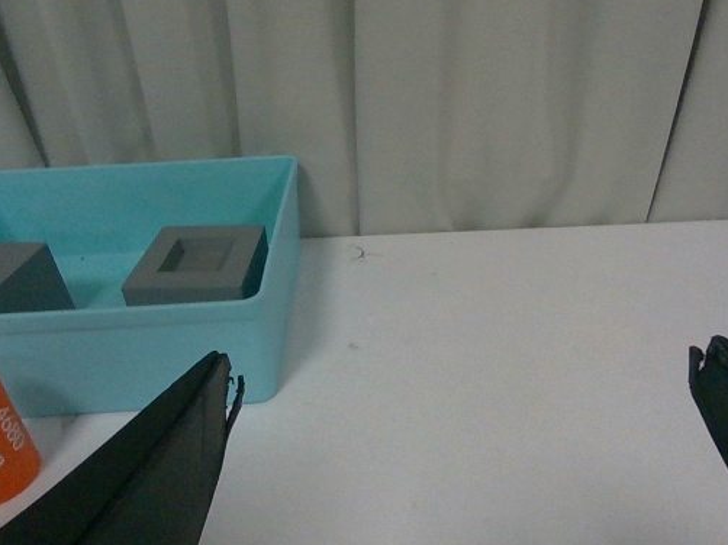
Rotating the image by a half turn, which half holds the square-recess cube located at (195, 263), right or left?
A: left
B: right
-> B
If this photo were printed and then turned round through a full circle, which side would the square-recess cube located at (195, 263) be on, right or left?
A: right
B: left
-> B
